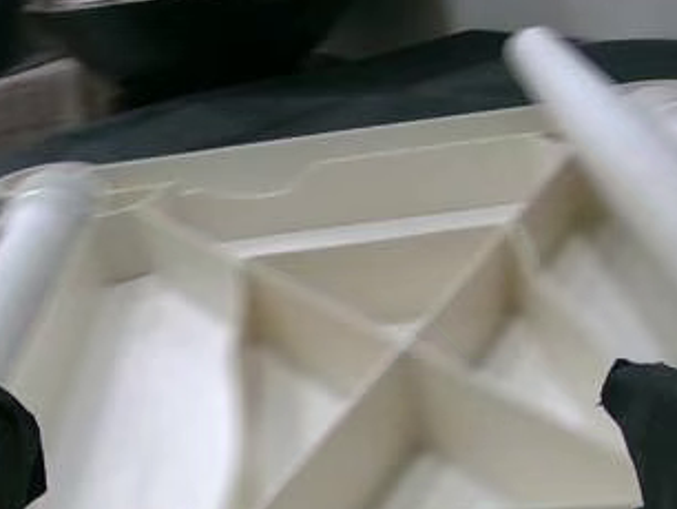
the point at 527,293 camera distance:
0.306 m
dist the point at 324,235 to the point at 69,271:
0.121 m
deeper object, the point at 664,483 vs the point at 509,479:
The point at 509,479
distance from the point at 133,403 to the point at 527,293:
0.135 m
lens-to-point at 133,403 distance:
0.280 m
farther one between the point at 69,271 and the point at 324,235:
The point at 324,235
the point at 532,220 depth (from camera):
0.344 m
